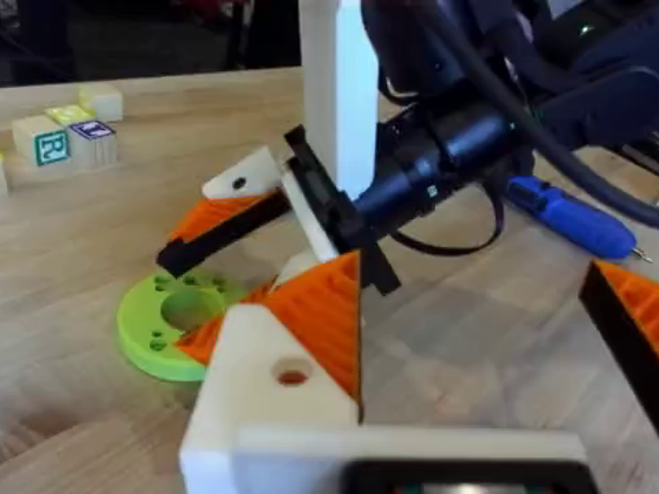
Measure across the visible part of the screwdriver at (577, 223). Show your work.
Physical size ≈ 4.5 cm
Endpoints: (568, 239), (589, 205)
Size in pixels = √((589 - 568)² + (239 - 205)²) = 40 px
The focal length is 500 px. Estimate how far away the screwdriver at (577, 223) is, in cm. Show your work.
Depth = focal length · physical size / size in pixels = 500 · 4.5 / 40 = 56.2 cm
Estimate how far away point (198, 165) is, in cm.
51.3
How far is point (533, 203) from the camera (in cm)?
60.6
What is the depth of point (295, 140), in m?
0.306
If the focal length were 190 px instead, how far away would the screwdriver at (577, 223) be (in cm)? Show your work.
Depth = focal length · physical size / size in pixels = 190 · 4.5 / 40 = 21.4 cm
